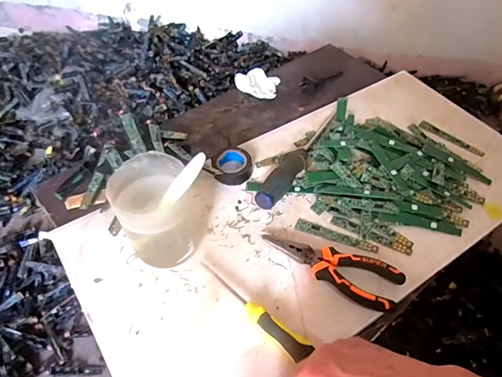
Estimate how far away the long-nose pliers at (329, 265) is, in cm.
42.5
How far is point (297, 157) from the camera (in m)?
0.509
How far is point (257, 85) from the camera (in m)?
0.630
